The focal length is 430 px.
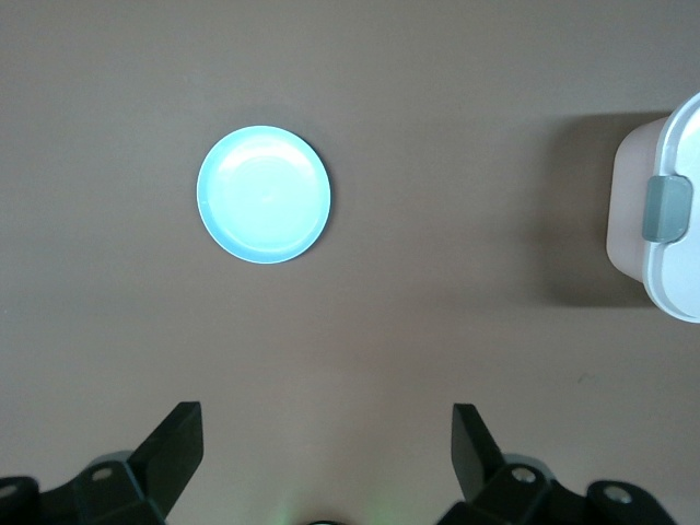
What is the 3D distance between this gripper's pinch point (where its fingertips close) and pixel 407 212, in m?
0.449

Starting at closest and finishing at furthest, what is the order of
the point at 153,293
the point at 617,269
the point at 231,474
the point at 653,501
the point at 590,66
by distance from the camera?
the point at 653,501 < the point at 590,66 < the point at 617,269 < the point at 153,293 < the point at 231,474

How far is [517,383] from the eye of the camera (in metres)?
0.622

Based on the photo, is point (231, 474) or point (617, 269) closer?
point (617, 269)

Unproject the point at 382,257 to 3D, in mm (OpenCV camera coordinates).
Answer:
(40, -13, 598)

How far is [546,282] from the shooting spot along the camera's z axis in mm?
590

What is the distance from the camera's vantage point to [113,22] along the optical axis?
0.559 metres

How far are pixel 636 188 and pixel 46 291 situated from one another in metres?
0.818

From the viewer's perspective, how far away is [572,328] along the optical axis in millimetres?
600

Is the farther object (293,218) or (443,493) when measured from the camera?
(443,493)

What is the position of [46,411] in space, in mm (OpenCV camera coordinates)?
(-501, 236, 686)

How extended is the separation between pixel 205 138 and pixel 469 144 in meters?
0.360

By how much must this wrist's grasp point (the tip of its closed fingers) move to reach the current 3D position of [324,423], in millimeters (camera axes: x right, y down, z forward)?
(-35, 181, 492)

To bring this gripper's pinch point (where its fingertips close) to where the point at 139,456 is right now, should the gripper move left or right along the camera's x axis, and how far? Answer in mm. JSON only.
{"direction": "left", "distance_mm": 49}

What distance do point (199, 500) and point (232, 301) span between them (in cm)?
35.5

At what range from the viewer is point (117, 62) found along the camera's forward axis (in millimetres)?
569

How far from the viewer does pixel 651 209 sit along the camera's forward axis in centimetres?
41.9

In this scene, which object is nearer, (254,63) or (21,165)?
(254,63)

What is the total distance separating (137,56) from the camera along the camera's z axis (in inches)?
22.28

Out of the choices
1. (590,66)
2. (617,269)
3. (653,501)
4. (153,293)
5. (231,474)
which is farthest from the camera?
(231,474)

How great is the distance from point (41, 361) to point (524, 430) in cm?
76.2

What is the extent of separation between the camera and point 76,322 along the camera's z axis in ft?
2.134

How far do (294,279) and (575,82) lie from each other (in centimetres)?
45.4

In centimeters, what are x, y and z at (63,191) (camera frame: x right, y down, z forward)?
(-42.1, -10.9, 61.0)

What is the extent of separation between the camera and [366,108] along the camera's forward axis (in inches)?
22.06

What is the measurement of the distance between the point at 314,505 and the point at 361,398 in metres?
0.209

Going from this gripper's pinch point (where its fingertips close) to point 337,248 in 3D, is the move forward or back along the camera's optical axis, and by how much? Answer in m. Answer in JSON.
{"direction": "forward", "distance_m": 0.436}
